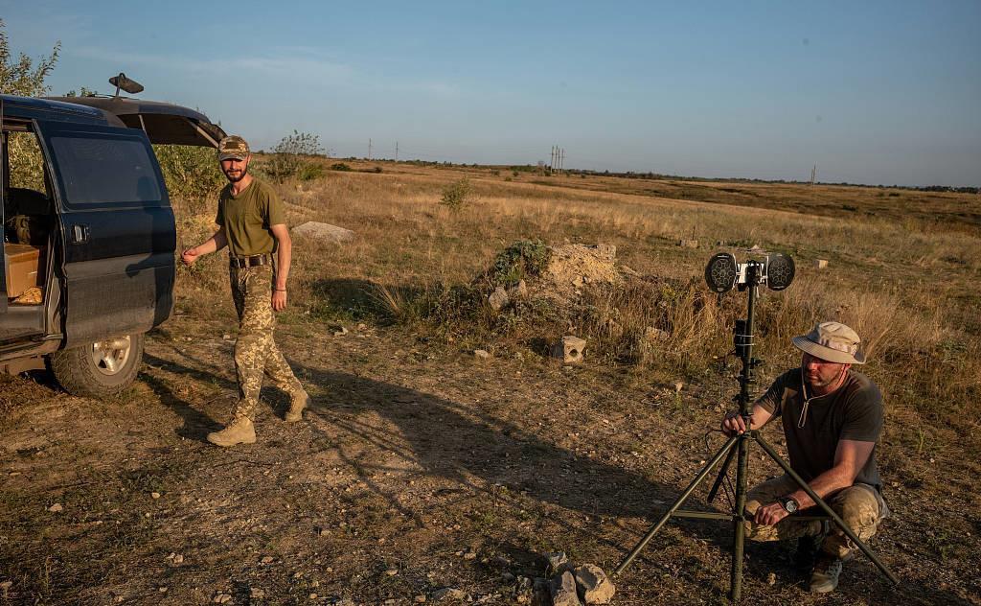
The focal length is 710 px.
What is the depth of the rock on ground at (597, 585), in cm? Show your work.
Edge pixels: (576, 584), (615, 585)
True size ≈ 17.7 cm
Apparent size = √((615 − 576)² + (585 − 584)²) = 39 px
Distance from the camera = focal length × true size ÷ apparent size = 710 × 17.7 ÷ 39 = 322.2 cm
